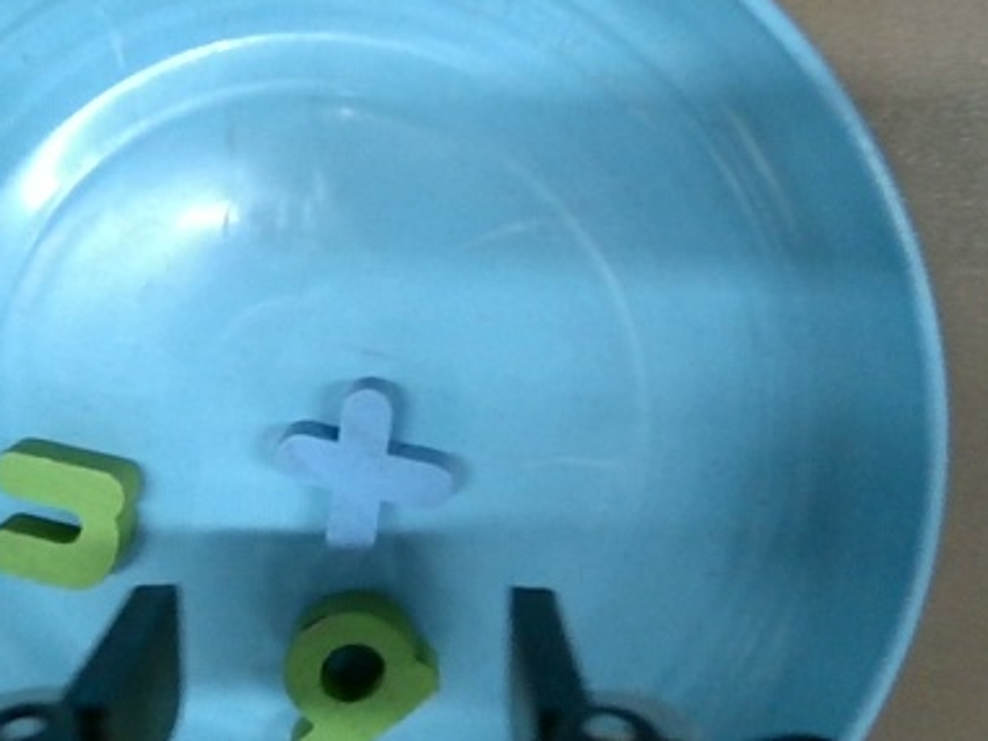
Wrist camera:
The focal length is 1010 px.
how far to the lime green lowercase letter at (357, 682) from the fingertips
Around 17 millimetres.
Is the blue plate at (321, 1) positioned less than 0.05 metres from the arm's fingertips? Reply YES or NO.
NO.
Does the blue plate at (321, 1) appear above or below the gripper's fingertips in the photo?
Above.
